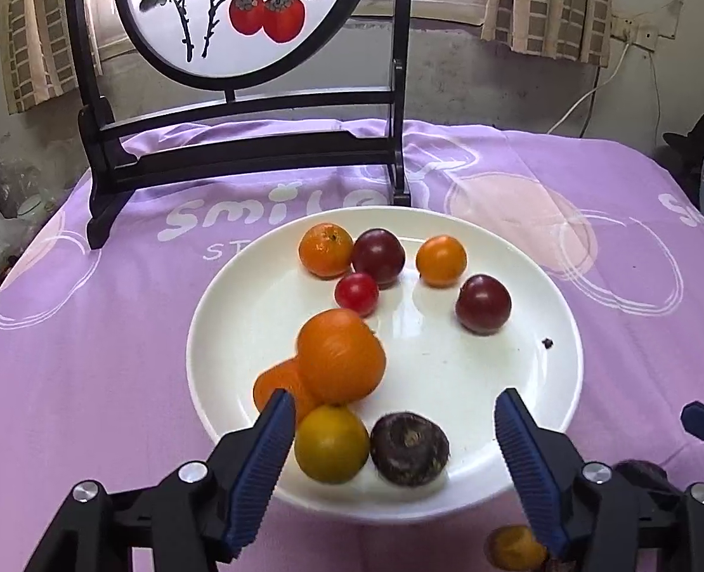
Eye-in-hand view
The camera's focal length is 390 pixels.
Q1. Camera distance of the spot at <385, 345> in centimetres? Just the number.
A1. 26.2

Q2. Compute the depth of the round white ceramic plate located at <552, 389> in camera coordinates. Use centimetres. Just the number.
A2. 21.1

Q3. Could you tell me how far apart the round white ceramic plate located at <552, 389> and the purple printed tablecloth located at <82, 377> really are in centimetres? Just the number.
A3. 33.5

